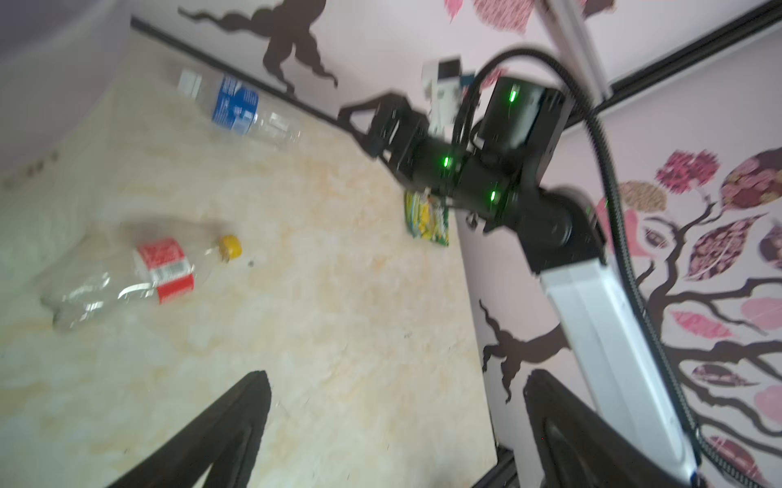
Query: A card covers exactly one half of the image, right or left. Which half must it be if the yellow cap near (229, 242) is hidden?
1) left 2) right
Result: 1
Query: If the gripper swept sideways toward the yellow cap near (229, 242), which of its sides, right or left, would the gripper reach first, as seen from the camera?
1) right 2) left
Result: 1
